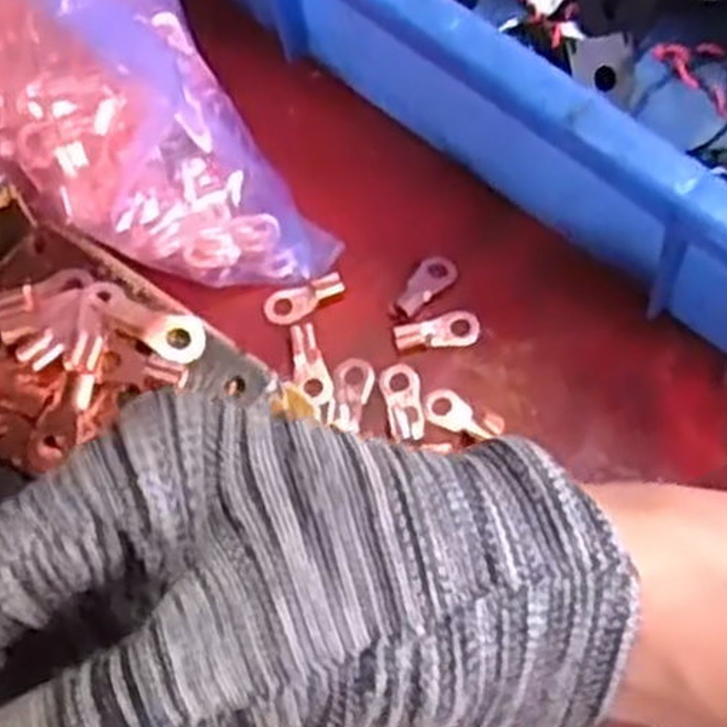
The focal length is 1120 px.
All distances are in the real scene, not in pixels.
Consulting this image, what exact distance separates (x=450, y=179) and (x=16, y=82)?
0.137 metres

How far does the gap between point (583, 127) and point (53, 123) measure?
16.0 cm

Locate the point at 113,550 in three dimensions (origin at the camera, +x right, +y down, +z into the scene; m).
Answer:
(-0.041, 0.031, 0.185)

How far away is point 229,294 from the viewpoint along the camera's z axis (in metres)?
0.355

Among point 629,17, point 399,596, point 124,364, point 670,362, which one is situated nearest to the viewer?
point 399,596

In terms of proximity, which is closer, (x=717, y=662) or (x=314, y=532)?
(x=314, y=532)

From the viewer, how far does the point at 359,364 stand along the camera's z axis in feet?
1.109

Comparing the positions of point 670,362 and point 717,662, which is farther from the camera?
point 670,362

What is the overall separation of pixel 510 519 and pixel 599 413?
152mm

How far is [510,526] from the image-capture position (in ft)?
0.600

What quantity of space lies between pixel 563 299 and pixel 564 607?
0.176 m

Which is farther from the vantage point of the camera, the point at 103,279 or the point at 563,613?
the point at 103,279

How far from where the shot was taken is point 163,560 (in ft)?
0.603

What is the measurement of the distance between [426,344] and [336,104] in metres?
0.101

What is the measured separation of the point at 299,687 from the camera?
0.166 m

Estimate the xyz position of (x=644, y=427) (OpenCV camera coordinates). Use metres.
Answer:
(0.081, 0.019, 0.325)

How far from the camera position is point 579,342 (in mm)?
339

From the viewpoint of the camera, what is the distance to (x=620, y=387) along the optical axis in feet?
1.087

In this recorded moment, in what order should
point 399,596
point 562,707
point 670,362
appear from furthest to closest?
point 670,362
point 562,707
point 399,596

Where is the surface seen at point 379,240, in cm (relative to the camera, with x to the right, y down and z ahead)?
(0.5, -3.9, 35.9)

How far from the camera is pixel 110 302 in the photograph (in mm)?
279

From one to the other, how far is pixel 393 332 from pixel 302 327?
0.028 metres

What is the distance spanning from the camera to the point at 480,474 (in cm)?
19.2
